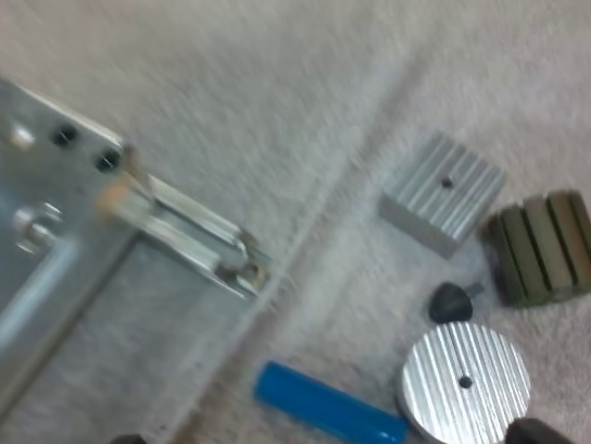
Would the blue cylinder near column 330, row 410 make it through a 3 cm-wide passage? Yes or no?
Yes

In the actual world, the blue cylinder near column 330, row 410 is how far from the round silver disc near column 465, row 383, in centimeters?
The distance is about 5.4 cm.

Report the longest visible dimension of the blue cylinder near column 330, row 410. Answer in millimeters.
63 mm or so.

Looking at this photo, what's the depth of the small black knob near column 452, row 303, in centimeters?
That's 28.0 cm.

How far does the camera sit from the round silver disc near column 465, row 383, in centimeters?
Around 25.3 cm.

